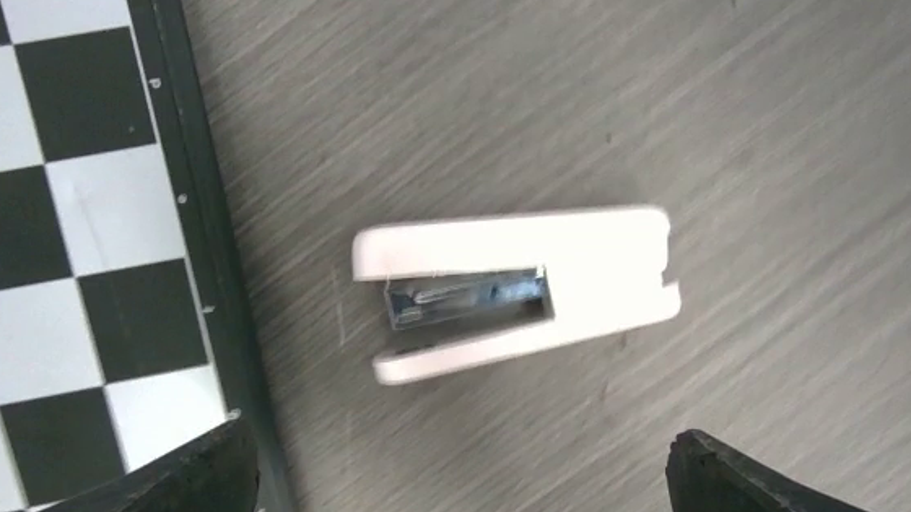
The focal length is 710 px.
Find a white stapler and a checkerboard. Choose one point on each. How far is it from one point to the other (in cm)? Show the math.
White stapler: pixel (514, 285), depth ~ 23.1 cm
Checkerboard: pixel (7, 374), depth ~ 22.1 cm
Gap in the image plane ~ 16.4 cm
Depth gap = 23.1 - 22.1 = 1.0 cm
Total distance = sqrt(gap in the image plane**2 + depth gap**2) = sqrt(16.4**2 + 1.0**2) = 16.4 cm
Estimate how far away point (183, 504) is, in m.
0.111
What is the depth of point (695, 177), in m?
0.252
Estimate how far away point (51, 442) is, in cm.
22.6
